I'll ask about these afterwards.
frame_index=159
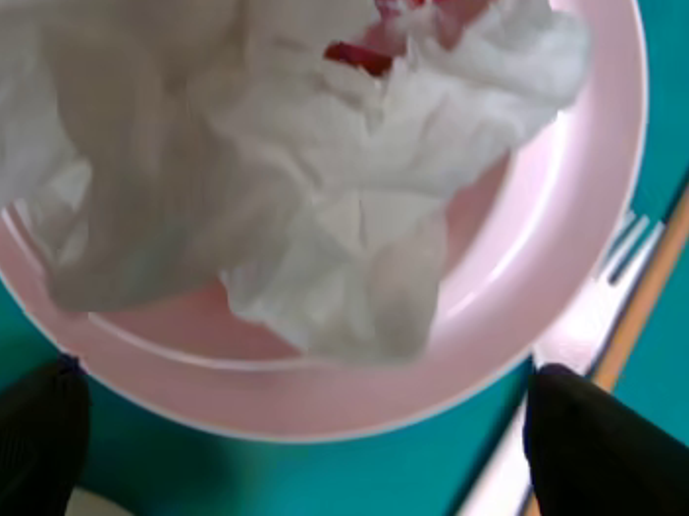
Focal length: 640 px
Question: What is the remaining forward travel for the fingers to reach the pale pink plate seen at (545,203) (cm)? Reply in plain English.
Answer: 8.8 centimetres forward.

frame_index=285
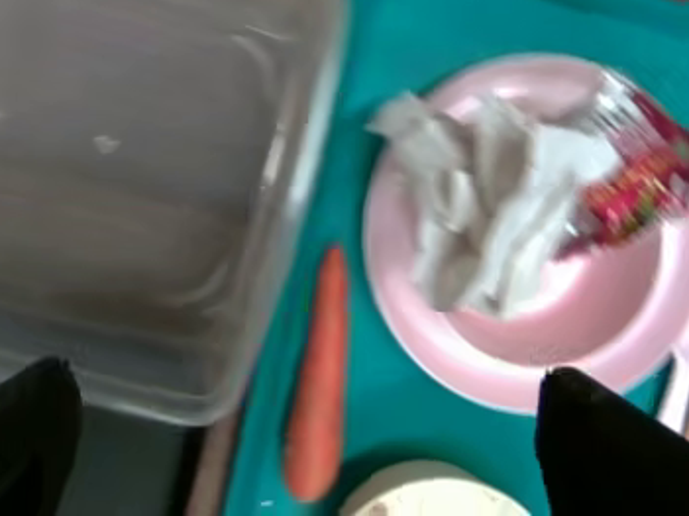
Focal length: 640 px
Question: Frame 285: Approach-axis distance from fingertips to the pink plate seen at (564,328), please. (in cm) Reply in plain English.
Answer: Roughly 18.9 centimetres ahead of the tips.

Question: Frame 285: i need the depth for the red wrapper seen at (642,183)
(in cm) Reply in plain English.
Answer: It's about 27.1 centimetres away.

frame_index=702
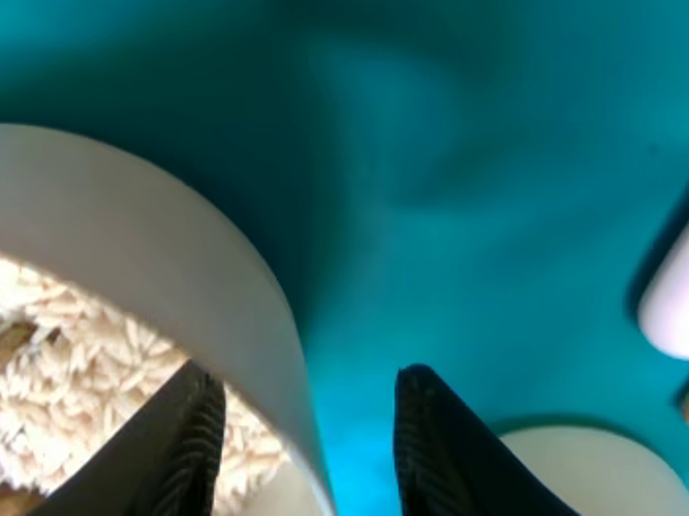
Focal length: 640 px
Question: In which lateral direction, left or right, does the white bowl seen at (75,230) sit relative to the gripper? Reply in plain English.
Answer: From what I can see, left.

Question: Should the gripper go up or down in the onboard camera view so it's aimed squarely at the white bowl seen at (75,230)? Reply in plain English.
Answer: Looks like up.

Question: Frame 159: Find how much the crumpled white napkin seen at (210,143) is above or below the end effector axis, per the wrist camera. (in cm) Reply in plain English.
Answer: Jog 3.0 centimetres up.

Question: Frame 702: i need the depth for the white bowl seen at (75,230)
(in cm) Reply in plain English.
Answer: Its depth is about 8.6 centimetres.

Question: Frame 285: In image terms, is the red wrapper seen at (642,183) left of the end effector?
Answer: no

